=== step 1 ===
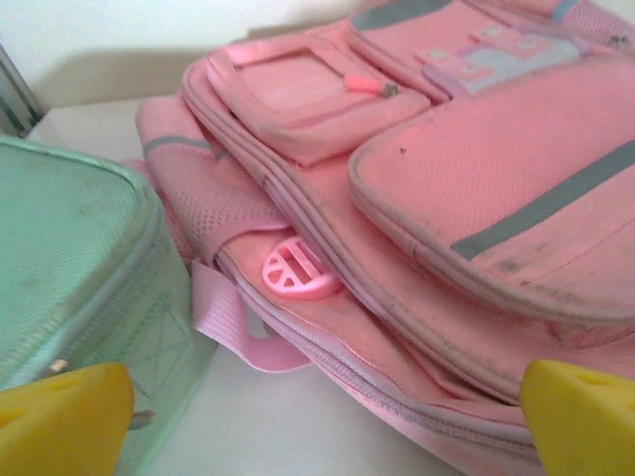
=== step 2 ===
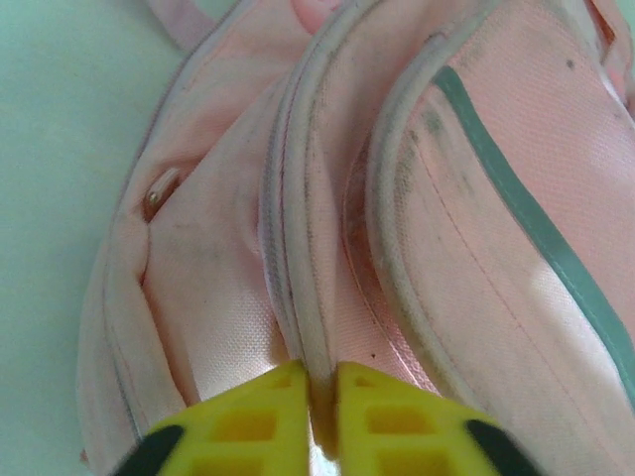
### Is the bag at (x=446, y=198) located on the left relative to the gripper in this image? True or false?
false

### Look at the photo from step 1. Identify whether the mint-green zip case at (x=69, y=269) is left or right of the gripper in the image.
left

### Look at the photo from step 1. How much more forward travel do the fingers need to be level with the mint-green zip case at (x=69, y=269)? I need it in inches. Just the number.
1.3

